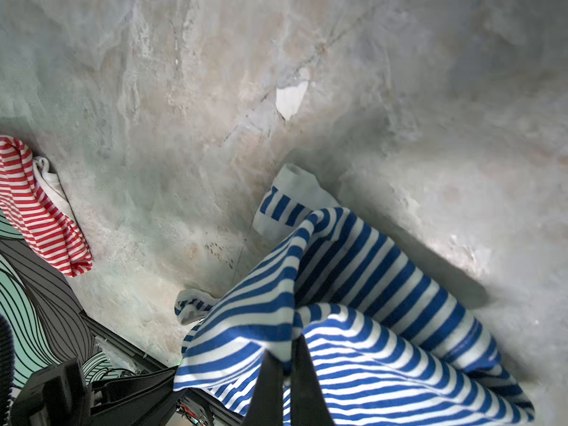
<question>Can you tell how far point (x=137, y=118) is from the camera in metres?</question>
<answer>Approx. 0.187 metres.</answer>
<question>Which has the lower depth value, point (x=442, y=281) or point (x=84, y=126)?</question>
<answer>Point (x=442, y=281).</answer>
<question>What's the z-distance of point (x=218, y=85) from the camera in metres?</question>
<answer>Approx. 0.141 metres.</answer>
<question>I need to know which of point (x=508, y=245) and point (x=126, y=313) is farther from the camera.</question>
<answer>Point (x=126, y=313).</answer>
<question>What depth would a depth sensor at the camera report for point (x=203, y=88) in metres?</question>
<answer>Approx. 0.147 metres.</answer>
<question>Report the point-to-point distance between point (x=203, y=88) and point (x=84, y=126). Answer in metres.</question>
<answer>Approx. 0.163 metres.</answer>
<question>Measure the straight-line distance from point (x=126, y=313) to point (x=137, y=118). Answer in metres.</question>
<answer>Approx. 0.357 metres.</answer>
